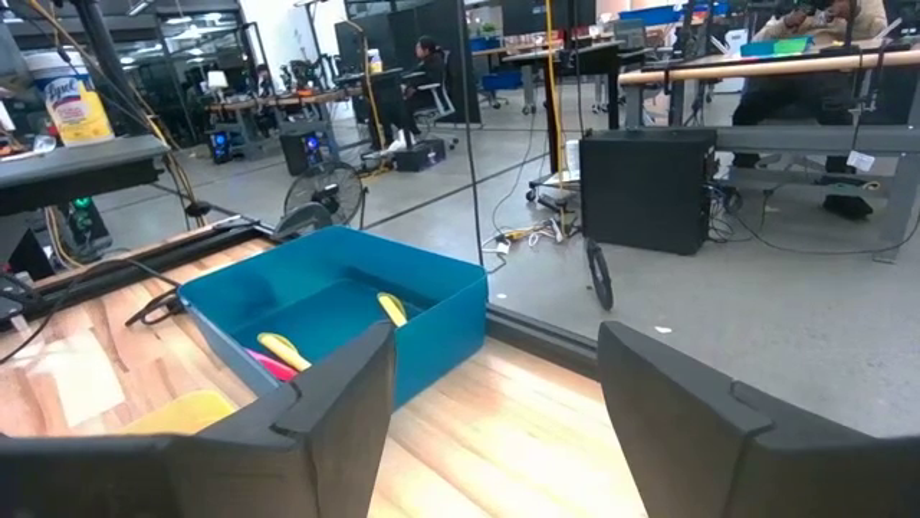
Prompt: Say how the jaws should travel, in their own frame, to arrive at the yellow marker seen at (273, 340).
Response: 17.1 centimeters to the left, 15.3 centimeters down, 26.5 centimeters forward

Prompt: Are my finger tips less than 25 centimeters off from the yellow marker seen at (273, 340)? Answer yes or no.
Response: No

